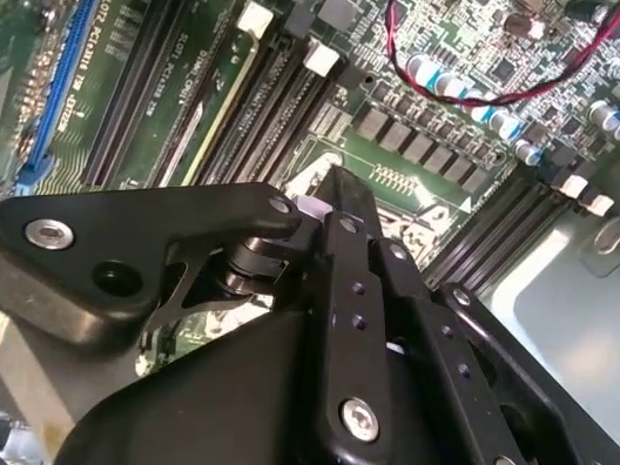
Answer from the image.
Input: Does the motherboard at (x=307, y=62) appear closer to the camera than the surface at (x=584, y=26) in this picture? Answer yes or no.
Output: yes
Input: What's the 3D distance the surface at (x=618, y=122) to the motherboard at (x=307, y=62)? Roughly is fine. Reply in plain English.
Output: The distance from the surface at (x=618, y=122) to the motherboard at (x=307, y=62) is 13 centimeters.
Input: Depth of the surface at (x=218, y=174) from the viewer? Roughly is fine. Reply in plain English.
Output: Looking through the camera, the surface at (x=218, y=174) is about 16 centimeters away.
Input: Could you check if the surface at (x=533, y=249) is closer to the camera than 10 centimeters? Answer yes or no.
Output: no
